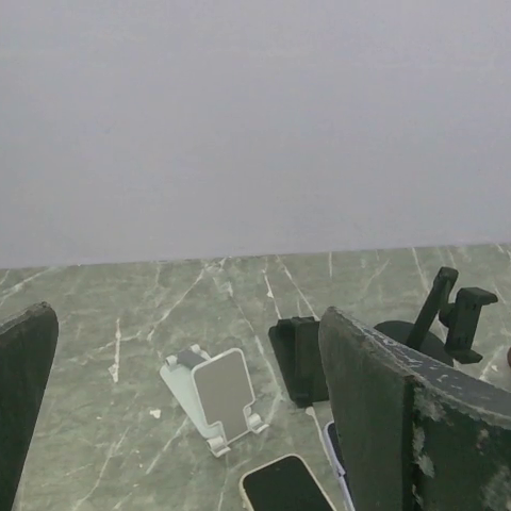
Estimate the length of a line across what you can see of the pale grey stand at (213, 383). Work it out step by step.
Actual size: about 12.0 cm
Endpoints: (191, 347), (244, 433)
Apparent size = sqrt((244 - 191)^2 + (433 - 347)^2) = 101 px
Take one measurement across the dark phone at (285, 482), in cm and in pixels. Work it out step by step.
Actual size: about 7.7 cm
Endpoints: (241, 482), (317, 482)
Apparent size = 317 - 241 = 76 px
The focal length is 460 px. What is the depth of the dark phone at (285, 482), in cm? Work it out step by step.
Distance = focal length * actual size / apparent size = 460 * 7.7 / 76 = 46.6 cm
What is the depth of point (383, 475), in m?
0.095
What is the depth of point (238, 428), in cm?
49.4
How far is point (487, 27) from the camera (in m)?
0.575
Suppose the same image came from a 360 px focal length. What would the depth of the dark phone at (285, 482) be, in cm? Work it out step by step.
Distance = focal length * actual size / apparent size = 360 * 7.7 / 76 = 36.5 cm
